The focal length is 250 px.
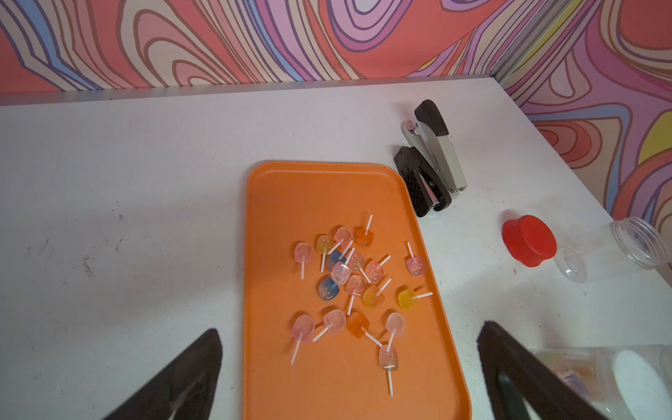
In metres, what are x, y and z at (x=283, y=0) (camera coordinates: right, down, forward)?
(-0.074, -0.279, 0.343)

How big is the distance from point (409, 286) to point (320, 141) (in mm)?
234

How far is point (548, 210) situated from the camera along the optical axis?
0.449 metres

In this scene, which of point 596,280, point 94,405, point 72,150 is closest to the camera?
point 94,405

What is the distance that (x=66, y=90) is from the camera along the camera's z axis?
327 millimetres

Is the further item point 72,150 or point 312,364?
point 72,150

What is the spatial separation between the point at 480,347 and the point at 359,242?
9.00 inches

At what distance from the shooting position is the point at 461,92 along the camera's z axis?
55.4cm

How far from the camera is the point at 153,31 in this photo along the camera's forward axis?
1.033ft

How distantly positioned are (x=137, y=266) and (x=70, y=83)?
10.53 inches

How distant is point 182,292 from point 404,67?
1.815 feet

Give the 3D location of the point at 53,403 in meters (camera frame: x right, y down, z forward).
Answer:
(-0.219, 0.140, 0.199)

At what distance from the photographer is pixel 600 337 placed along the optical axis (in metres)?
0.353

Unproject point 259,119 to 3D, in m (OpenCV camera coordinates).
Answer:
(-0.116, -0.129, 0.372)

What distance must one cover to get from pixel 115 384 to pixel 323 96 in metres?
0.420

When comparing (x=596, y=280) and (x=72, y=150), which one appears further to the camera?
(x=596, y=280)

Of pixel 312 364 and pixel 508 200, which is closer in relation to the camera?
pixel 312 364

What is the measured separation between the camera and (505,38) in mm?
577

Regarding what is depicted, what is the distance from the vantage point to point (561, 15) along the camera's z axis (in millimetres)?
529

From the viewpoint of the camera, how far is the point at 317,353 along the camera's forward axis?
0.254 meters

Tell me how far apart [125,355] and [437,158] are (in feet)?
1.407

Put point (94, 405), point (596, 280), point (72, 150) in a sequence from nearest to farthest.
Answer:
point (94, 405)
point (72, 150)
point (596, 280)

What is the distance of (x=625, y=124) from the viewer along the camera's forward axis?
1.575 feet
